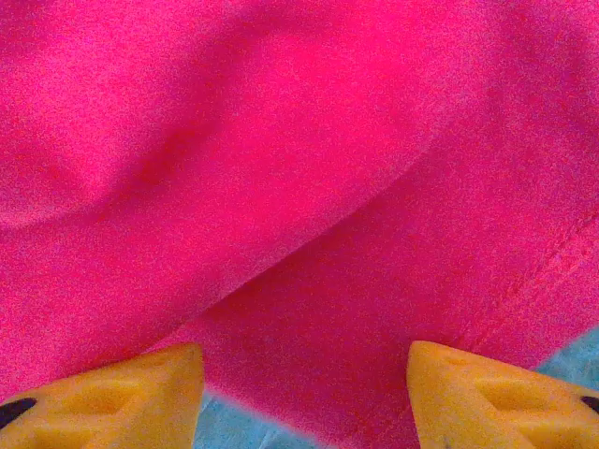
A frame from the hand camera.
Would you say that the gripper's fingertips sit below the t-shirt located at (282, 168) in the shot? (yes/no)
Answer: yes
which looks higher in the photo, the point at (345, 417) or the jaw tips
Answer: the jaw tips
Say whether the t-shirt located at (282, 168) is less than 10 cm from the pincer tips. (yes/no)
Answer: yes
